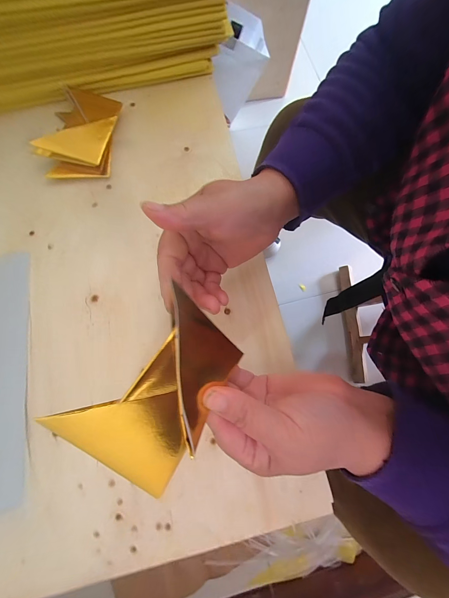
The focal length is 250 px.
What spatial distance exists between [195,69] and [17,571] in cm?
58.5

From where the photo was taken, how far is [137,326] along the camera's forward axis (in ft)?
0.904

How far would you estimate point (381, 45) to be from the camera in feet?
0.720

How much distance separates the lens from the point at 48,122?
1.079 ft

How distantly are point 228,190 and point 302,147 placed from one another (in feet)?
0.274

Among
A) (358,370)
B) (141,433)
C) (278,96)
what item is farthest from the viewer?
(278,96)

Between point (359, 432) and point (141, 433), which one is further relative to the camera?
point (359, 432)

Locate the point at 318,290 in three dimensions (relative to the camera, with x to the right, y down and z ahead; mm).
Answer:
(269, -25, 733)

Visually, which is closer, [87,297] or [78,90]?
[87,297]

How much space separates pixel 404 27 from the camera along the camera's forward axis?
0.207 meters

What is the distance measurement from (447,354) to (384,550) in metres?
0.191

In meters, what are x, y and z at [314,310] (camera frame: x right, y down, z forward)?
(0.252, 0.032, 0.717)

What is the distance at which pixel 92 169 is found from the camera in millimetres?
310

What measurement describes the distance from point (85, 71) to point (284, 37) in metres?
0.744

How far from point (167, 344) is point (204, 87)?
1.262ft

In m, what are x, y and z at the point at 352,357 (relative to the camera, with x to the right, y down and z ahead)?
(0.337, 0.154, 0.672)

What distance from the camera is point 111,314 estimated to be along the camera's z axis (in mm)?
277

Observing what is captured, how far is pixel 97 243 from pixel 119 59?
0.237 metres

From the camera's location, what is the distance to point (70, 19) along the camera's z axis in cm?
27.8

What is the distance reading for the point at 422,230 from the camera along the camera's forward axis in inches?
7.74

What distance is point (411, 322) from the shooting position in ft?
0.718

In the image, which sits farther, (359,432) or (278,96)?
(278,96)

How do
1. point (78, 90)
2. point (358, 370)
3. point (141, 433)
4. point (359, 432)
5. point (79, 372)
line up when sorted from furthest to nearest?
point (358, 370) → point (78, 90) → point (79, 372) → point (359, 432) → point (141, 433)
